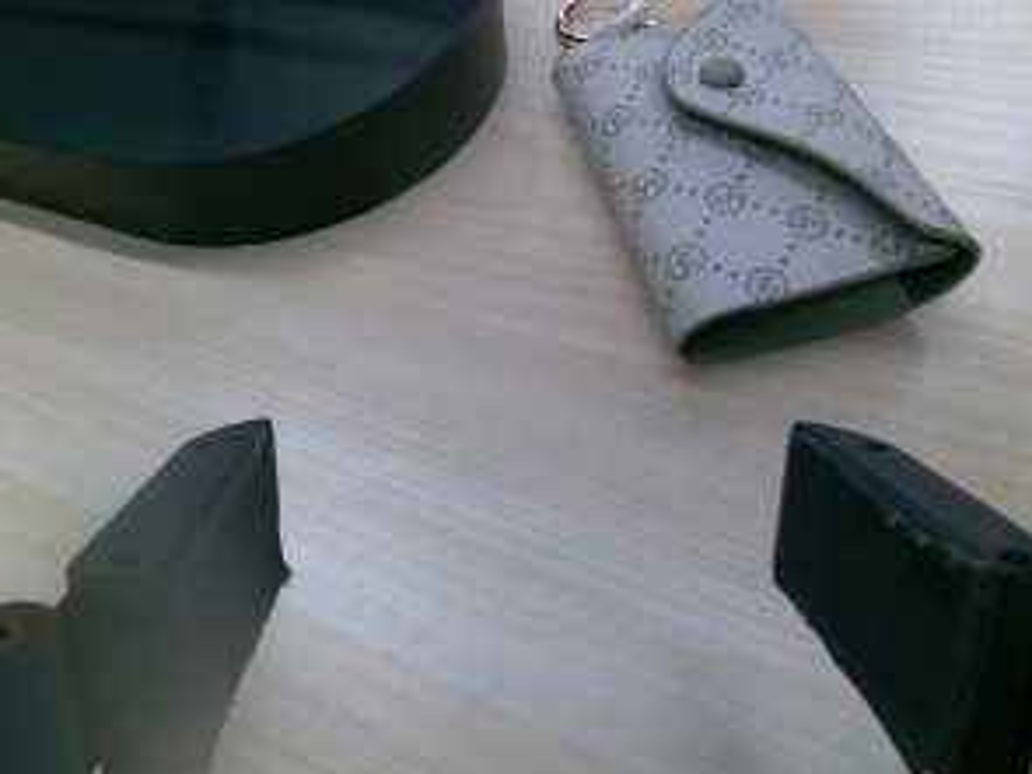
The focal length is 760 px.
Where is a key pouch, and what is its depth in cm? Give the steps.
Pixel: (792, 232)
Endpoints: (629, 229), (874, 118)
Span in pixels = sqrt((874 - 629)^2 + (229 - 118)^2) = 269 px
Real span: about 5.9 cm
Distance from the camera = focal length * real span / span in pixels = 760 * 5.9 / 269 = 16.7 cm
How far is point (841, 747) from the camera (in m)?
0.127
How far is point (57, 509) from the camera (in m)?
0.173
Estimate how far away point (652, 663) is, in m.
0.138
